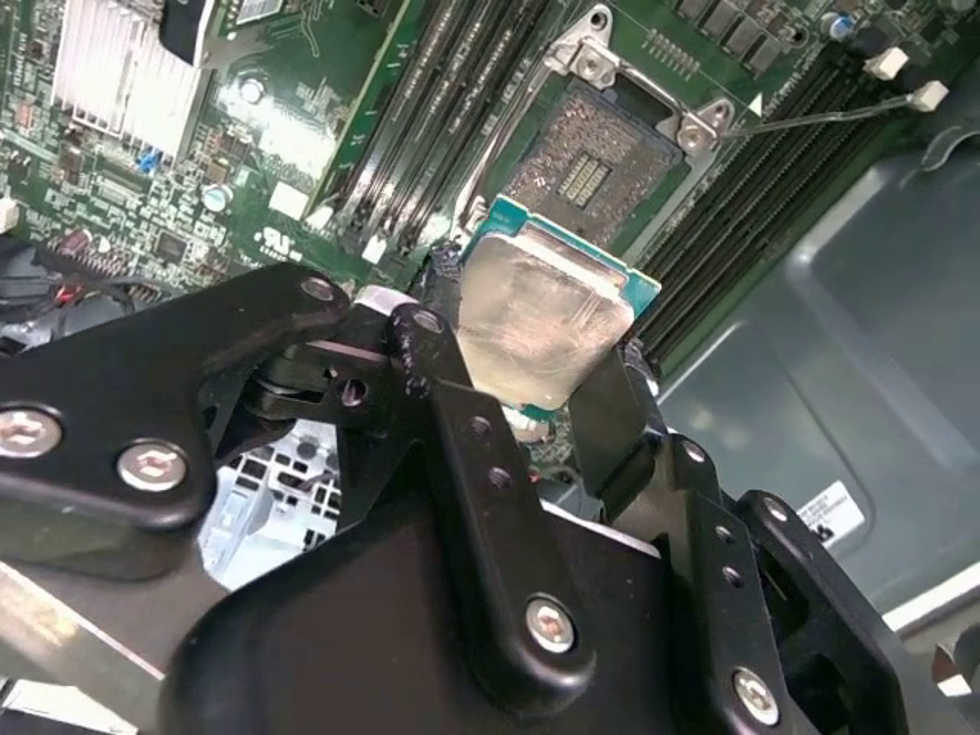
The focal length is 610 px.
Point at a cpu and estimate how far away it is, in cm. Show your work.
Pixel: (544, 314)
Endpoints: (461, 272), (602, 355)
Span in pixels = √((602 - 461)² + (355 - 272)²) = 164 px
Actual span ≈ 4.1 cm
Depth = focal length · actual span / span in pixels = 610 · 4.1 / 164 = 15.2 cm
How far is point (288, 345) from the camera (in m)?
0.094
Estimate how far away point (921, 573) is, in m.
0.148
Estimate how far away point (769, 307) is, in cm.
24.9
